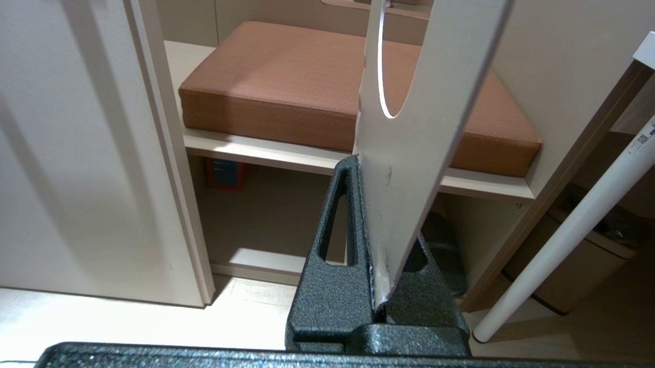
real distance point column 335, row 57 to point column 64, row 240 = 69.7 centimetres
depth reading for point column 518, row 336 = 87.0 centimetres
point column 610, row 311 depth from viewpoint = 95.9 centimetres
